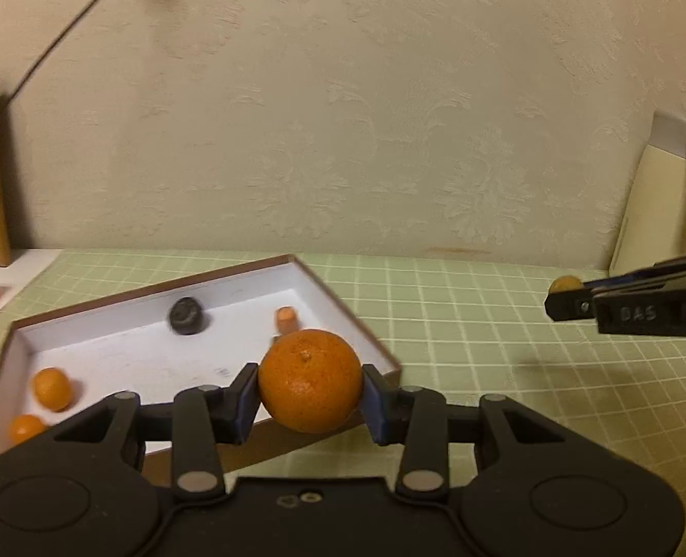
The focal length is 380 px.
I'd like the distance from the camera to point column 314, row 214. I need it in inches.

20.4 in

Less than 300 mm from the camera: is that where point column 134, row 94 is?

No

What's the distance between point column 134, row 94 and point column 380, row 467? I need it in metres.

0.544 m

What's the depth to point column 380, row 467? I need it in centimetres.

23.7 cm

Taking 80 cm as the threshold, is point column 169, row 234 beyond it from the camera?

No

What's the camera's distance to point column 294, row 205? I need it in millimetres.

513 mm

